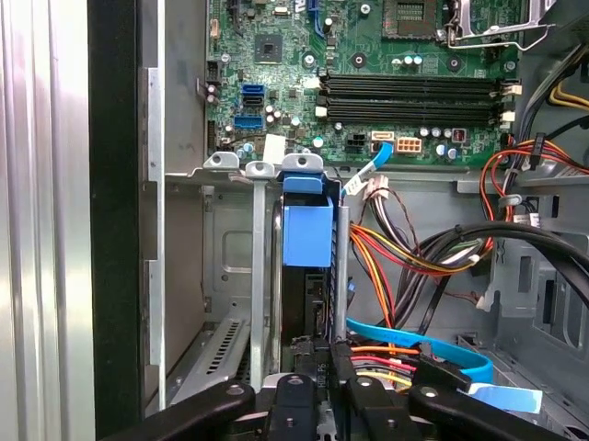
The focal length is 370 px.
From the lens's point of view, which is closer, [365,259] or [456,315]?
[365,259]

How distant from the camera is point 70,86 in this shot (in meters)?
0.137

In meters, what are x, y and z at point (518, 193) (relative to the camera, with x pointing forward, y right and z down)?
(0.274, 0.171, -0.024)

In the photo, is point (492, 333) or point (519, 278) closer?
point (519, 278)

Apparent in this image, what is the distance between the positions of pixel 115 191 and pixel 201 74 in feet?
0.551

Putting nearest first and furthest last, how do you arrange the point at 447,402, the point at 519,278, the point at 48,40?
the point at 447,402 < the point at 48,40 < the point at 519,278

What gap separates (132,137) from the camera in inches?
5.44

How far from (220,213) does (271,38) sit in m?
0.147

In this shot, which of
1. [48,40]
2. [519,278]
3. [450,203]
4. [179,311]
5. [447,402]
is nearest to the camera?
[447,402]

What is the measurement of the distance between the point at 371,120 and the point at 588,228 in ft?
0.519

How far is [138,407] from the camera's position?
147 mm

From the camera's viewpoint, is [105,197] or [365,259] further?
[365,259]

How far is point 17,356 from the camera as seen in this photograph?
5.80 inches

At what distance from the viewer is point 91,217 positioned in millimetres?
140

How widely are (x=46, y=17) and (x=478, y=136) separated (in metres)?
0.286

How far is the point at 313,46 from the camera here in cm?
28.6

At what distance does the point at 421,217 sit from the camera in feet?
1.003

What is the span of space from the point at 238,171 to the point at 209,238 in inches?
6.51

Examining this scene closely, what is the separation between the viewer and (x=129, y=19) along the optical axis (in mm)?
134

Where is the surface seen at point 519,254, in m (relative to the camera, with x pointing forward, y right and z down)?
(0.254, 0.158, 0.020)

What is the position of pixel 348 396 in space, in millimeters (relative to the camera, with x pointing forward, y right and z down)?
(104, 16, 49)

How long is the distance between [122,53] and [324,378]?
0.145 m

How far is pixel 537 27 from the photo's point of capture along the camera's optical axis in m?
0.258
